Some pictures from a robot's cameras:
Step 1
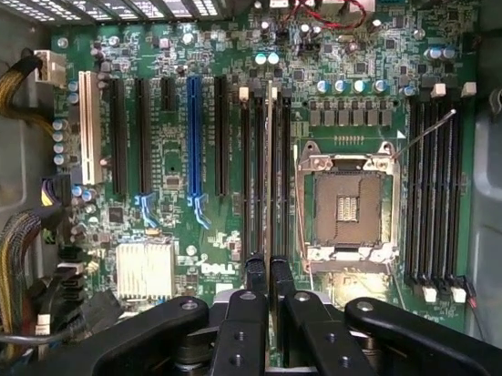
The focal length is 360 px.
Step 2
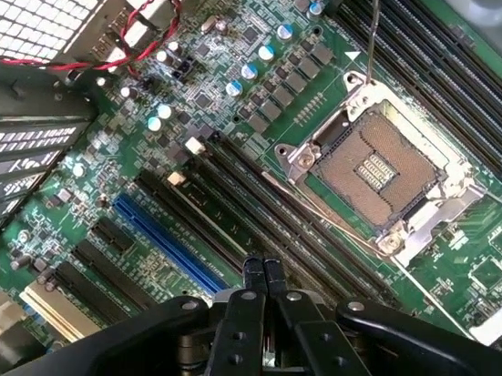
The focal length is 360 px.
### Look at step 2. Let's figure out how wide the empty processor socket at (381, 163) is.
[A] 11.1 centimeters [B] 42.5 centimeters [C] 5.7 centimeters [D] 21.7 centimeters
[C]

